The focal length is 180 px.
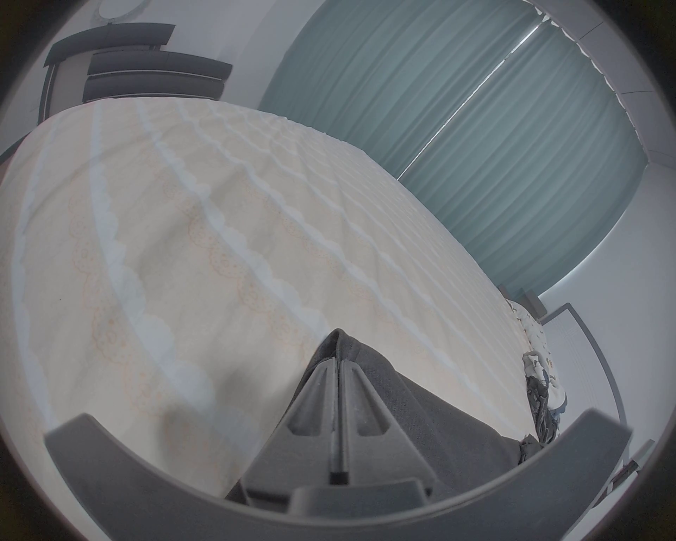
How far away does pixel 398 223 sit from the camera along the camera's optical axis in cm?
38.1

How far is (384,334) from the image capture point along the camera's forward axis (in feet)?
0.501

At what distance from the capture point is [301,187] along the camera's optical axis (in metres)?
0.228

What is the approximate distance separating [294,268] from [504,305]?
3.962 feet

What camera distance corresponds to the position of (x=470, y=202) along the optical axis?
45.12 inches

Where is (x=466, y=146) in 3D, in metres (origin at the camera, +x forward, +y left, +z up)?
(0.971, -0.917, 0.885)

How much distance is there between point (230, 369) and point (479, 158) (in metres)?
1.630

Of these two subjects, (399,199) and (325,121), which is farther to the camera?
(325,121)

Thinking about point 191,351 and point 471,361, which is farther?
point 471,361

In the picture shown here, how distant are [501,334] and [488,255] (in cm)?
117.3

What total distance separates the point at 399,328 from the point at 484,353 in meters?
0.251

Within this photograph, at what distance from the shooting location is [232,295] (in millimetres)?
100

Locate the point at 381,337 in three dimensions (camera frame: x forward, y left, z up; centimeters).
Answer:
(14.8, -3.7, -5.7)

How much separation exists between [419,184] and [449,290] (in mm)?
1230

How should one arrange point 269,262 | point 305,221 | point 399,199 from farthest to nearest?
point 399,199 > point 305,221 > point 269,262

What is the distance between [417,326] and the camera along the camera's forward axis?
0.188 metres

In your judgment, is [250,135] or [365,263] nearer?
[365,263]

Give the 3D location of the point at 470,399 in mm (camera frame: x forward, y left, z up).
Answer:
(162, -162, -157)

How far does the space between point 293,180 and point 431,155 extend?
1364mm

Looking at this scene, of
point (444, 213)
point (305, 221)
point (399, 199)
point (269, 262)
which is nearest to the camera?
point (269, 262)

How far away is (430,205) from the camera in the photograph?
128.9 cm

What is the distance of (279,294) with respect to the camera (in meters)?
0.120

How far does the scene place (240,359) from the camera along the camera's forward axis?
0.082 metres
